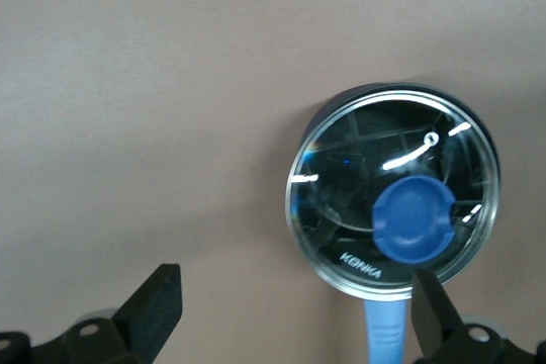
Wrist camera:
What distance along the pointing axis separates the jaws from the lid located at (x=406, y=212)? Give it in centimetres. 10.3 cm
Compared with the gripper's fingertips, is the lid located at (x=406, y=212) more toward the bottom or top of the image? top
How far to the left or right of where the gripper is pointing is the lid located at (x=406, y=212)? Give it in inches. right 2.7 in
